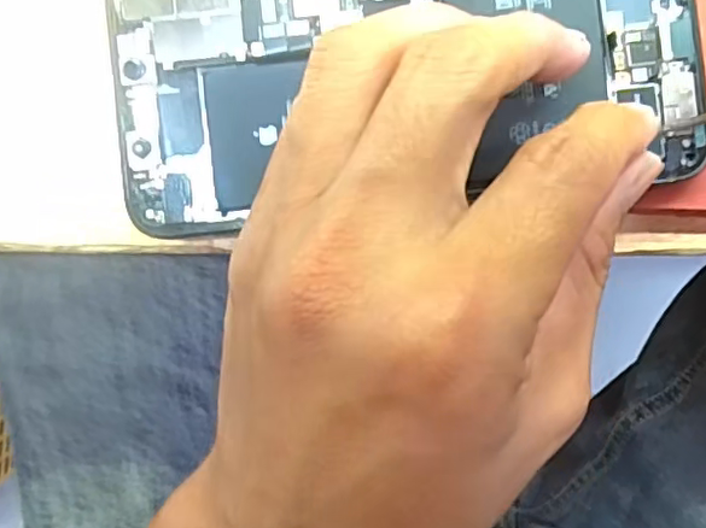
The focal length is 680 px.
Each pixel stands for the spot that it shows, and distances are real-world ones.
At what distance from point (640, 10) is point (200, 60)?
12.0cm

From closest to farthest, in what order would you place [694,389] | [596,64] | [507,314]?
[507,314], [596,64], [694,389]

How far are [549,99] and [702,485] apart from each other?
0.244 m

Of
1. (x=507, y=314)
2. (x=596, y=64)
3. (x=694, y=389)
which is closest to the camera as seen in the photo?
(x=507, y=314)

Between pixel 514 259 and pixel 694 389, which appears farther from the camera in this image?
pixel 694 389

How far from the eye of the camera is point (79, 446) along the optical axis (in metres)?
0.319

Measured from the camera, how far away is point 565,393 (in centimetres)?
14.4

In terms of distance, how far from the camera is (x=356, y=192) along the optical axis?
12.2 cm

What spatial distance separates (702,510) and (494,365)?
0.272 m

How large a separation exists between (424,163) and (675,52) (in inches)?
3.81

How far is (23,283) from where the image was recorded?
30.4 centimetres

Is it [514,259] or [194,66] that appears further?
[194,66]

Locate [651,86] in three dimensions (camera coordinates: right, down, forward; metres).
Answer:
(0.080, -0.048, 0.171)

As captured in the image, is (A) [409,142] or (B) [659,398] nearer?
(A) [409,142]

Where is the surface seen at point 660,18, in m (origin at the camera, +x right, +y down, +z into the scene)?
(0.084, -0.067, 0.170)

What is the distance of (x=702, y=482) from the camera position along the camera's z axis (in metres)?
0.327

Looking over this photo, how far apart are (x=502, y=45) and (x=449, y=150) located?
0.082 feet

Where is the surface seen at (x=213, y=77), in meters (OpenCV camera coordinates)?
(-0.037, -0.051, 0.185)

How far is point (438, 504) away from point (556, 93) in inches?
4.20

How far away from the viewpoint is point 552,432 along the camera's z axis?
0.469 ft

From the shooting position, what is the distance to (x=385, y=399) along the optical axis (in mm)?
112

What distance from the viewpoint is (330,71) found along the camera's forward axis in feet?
0.439

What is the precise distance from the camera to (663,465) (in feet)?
1.111
